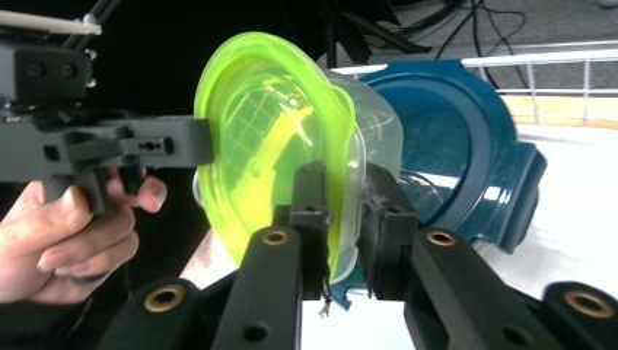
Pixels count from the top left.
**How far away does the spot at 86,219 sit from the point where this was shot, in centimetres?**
17.3 cm

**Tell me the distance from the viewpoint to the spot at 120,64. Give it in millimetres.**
994 mm

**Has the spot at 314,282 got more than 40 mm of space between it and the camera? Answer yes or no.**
yes

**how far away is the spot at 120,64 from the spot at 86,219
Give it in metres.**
1.018 m

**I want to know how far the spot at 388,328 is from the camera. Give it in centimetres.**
39.2 cm

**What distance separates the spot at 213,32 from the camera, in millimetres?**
1182 mm

